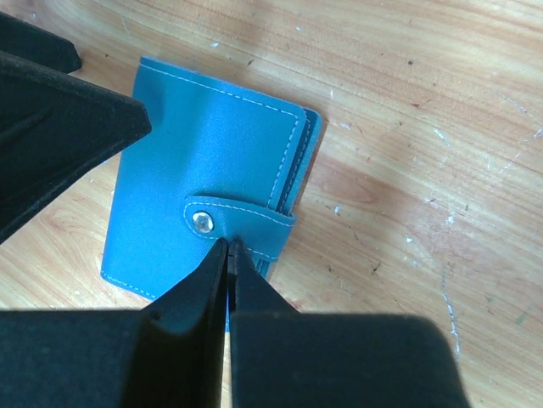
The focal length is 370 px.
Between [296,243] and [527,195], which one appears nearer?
[527,195]

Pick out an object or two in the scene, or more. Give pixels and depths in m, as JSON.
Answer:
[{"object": "snap", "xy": [202, 223], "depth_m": 0.154}, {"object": "strap", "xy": [249, 217], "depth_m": 0.149}]

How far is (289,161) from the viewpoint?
143mm

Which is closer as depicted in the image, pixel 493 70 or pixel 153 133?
pixel 493 70

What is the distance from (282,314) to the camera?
0.112 ft

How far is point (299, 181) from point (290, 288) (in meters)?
0.049

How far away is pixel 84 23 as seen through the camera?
6.61 inches

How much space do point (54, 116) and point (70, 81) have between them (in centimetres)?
1.1

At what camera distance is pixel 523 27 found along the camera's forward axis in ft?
0.392

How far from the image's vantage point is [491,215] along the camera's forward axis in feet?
0.437

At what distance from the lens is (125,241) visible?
16.6cm

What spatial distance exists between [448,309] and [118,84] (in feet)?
0.568

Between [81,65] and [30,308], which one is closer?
[81,65]

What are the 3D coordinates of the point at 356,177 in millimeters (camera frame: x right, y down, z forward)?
(33, -10, 145)

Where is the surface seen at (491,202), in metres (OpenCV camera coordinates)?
(0.077, 0.000, 0.132)

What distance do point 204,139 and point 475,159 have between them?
10.0cm

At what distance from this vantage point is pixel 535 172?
0.126m

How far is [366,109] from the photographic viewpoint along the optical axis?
13.8cm
